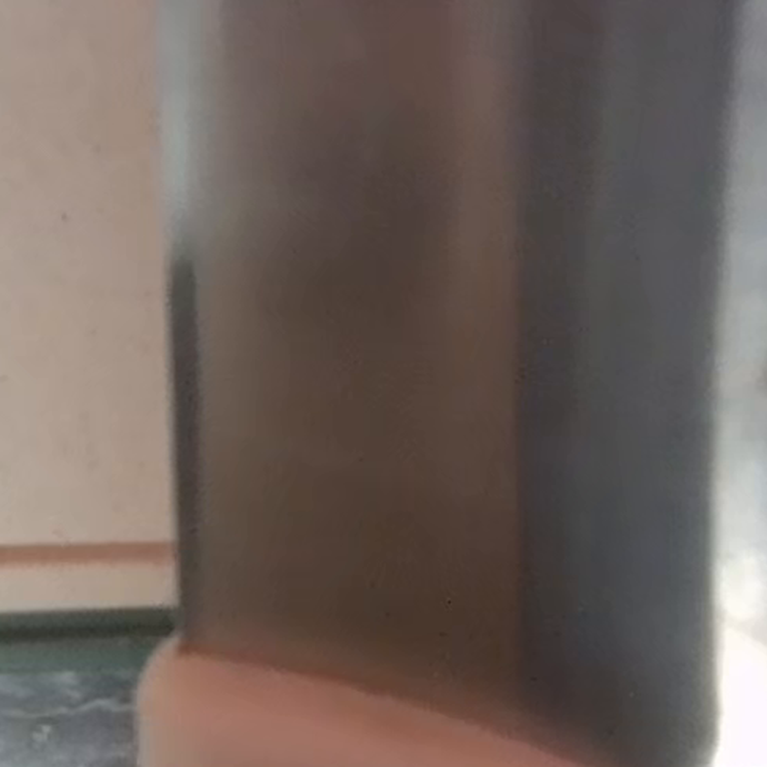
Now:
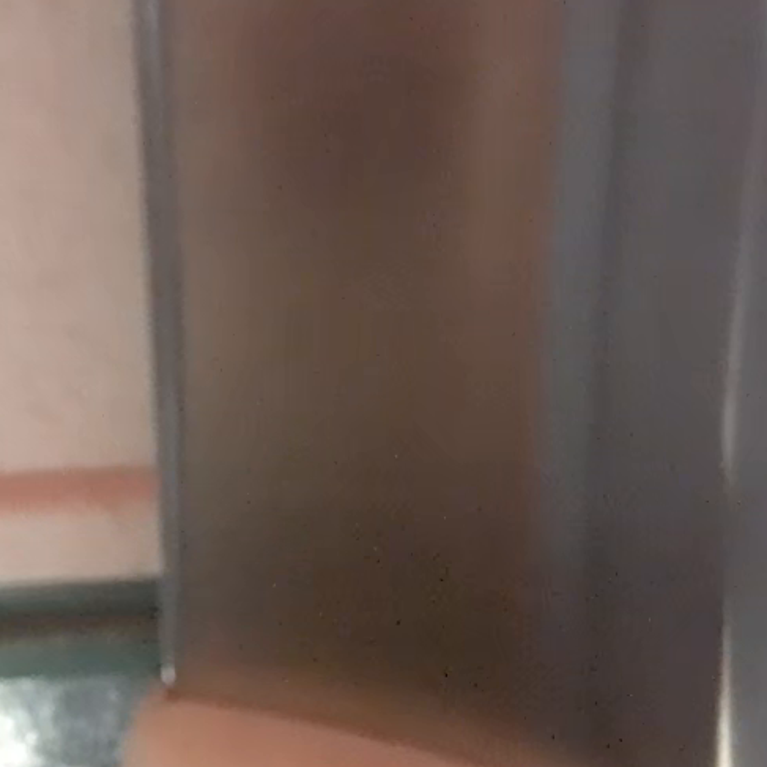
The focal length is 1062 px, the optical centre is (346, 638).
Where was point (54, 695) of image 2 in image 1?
[94, 645]
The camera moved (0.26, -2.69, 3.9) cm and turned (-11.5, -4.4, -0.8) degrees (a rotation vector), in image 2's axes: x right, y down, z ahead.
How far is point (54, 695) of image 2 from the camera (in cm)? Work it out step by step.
Match in image 1: (94, 645)
Lens distortion: small
Without the rotation = (94, 645) rotated by (11.5, 4.4, 0.8) degrees = (176, 428)
Shift in y = 428 - 695 = -267 px
Pixels from centre = 428 - 638 = -210 px
Depth = (focal length * move down - pixels from centre * move ahead) / shift = (1062 * (-2.69) - (-210) * 3.9) / (-267) = (-2856.78 - (-819)) / (-267) = -2037.78 / (-267) = 7.6 cm
